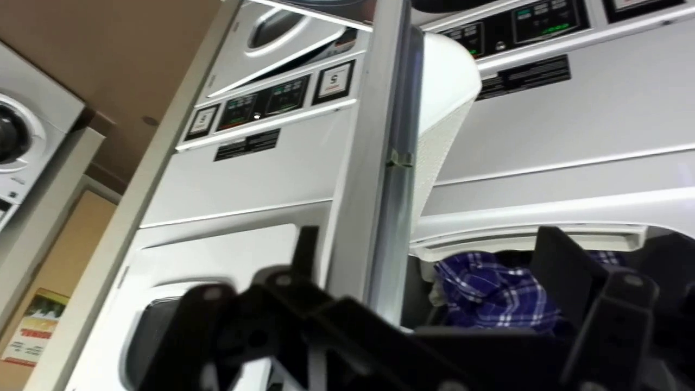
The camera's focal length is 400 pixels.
<question>In this picture, how far from the camera is the large white swung-out panel door seen at (372, 163)?</question>
<answer>around 0.171 meters</answer>
<question>Which is nearer to us in this shot, the spot at (272, 88) or the spot at (320, 295)?</question>
<answer>the spot at (320, 295)</answer>
<question>What's the extra depth of the spot at (429, 226) beyond the spot at (657, 254)?</question>
<answer>around 0.155 meters</answer>
<question>From where this photo was taken, how far away is the spot at (624, 68)?</question>
<answer>around 0.700 meters</answer>
<question>Does the spot at (479, 221) fall at a range of less than 0.5 meters from the camera? Reply YES or NO.</question>
<answer>NO</answer>
<question>Give me the depth of the spot at (564, 65).</question>
<answer>around 0.766 meters</answer>
